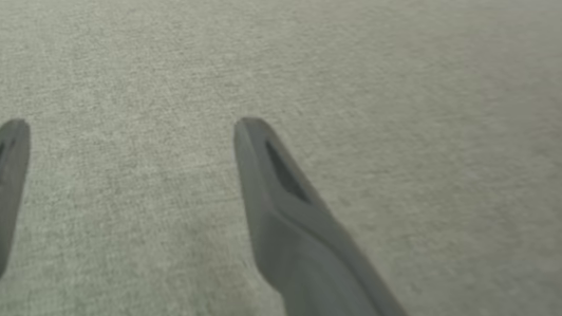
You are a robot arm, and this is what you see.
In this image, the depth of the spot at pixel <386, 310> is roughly 7.8 centimetres.
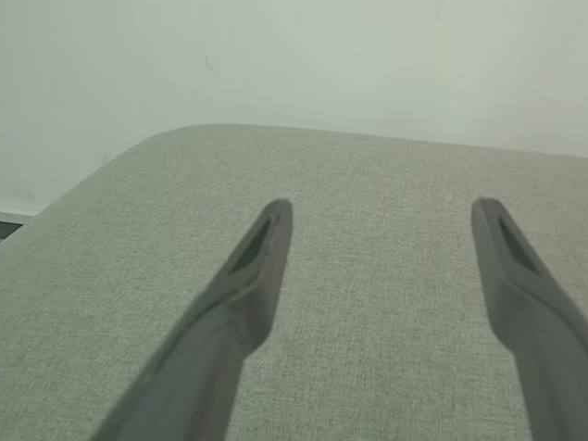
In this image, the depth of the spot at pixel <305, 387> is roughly 23.6 centimetres.
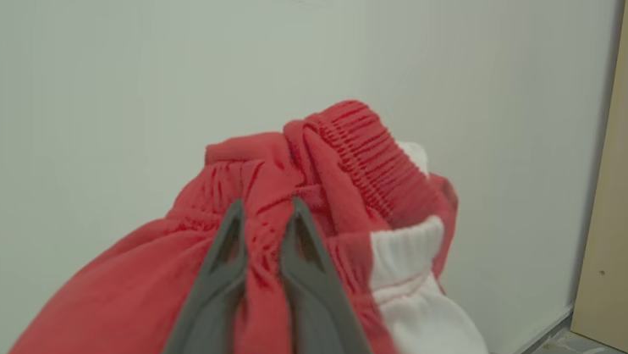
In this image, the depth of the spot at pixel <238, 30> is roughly 48.6 centimetres.
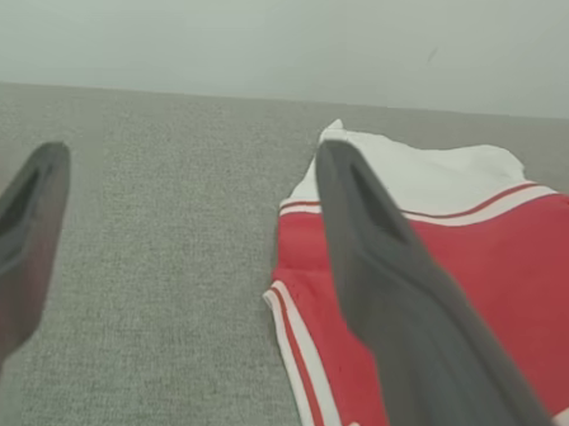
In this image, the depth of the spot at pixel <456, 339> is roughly 7.9 centimetres.
